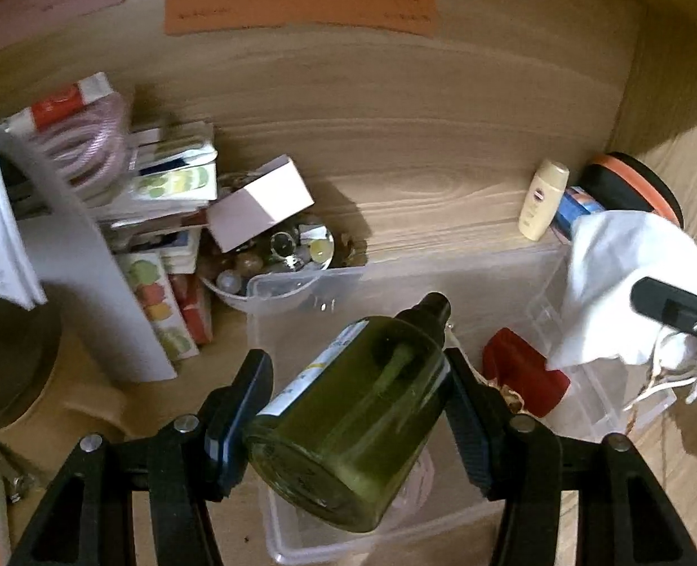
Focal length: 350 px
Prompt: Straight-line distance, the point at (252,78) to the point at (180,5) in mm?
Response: About 84 millimeters apart.

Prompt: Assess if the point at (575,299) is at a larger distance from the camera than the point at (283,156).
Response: No

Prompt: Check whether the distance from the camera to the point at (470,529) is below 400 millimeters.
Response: Yes

